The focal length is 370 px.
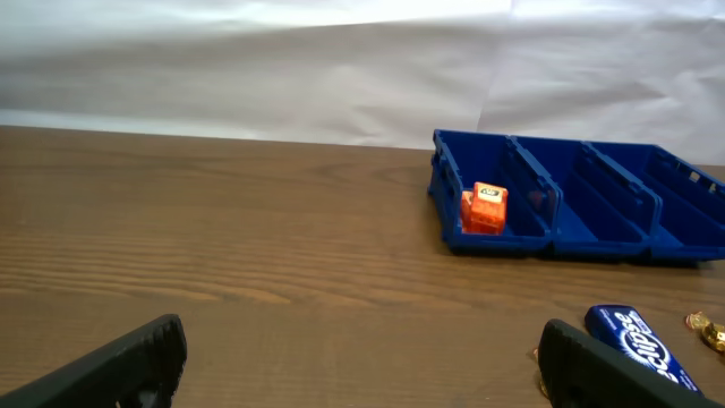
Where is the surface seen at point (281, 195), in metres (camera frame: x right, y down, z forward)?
(-0.095, -0.012, 0.478)

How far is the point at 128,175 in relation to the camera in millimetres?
495

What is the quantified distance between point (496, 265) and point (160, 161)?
47.5 cm

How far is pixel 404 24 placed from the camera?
51.8 cm

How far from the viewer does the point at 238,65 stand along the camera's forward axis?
1.833ft

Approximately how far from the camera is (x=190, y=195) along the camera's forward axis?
1.519 feet

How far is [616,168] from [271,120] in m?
0.484

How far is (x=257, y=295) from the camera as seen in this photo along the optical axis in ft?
1.086

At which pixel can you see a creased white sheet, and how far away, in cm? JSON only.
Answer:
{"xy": [282, 69], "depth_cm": 56.1}

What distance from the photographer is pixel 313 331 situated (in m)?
0.301

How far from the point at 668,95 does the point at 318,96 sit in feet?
1.814

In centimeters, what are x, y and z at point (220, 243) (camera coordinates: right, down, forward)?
(-14.2, 4.0, 38.8)

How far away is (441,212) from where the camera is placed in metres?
0.437

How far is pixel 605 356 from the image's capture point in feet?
0.236

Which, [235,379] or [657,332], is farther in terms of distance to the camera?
[657,332]

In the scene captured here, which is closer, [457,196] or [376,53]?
[457,196]

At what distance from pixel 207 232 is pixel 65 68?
0.413m

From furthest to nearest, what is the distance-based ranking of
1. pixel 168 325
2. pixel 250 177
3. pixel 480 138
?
1. pixel 250 177
2. pixel 480 138
3. pixel 168 325
